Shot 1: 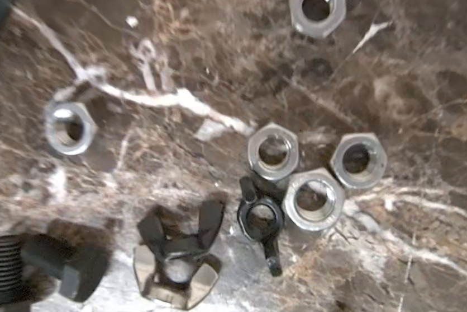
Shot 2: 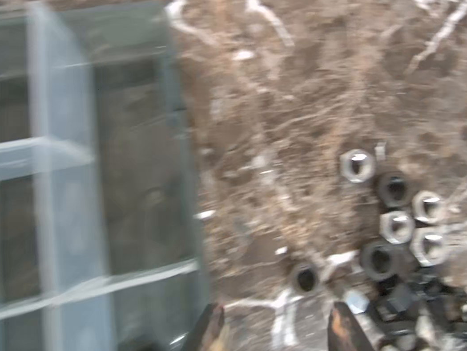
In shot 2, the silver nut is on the right.
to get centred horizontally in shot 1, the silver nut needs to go left.
